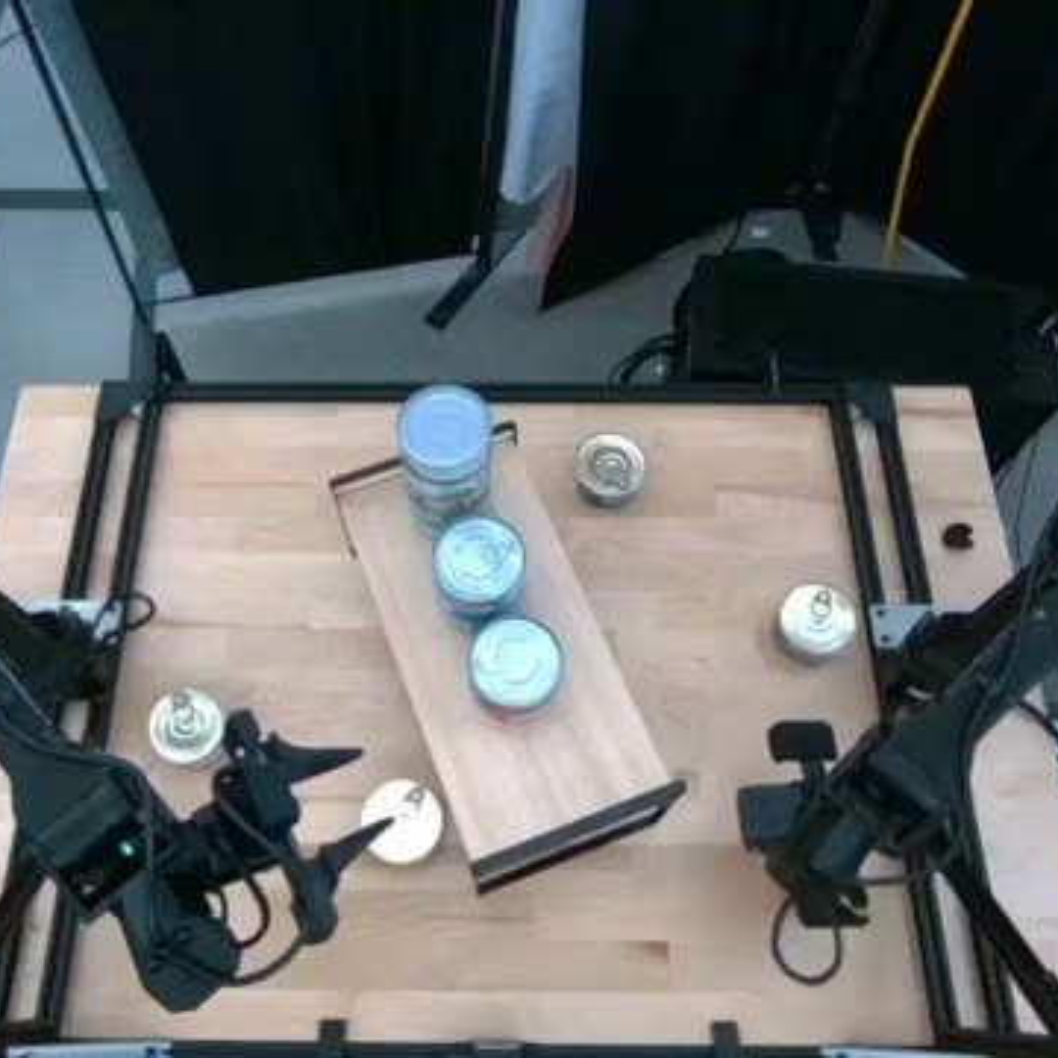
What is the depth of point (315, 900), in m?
0.663
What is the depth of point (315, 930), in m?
0.654
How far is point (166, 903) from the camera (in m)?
0.603
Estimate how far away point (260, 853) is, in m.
0.665
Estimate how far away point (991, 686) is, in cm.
68.1
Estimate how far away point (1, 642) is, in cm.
83.4
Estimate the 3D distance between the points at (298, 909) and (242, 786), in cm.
9.8
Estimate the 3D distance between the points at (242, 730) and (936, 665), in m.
0.642
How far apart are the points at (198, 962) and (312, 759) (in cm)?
18.1
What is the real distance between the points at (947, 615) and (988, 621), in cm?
7.2
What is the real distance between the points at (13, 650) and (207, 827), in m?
0.310
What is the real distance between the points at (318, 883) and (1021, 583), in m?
0.617
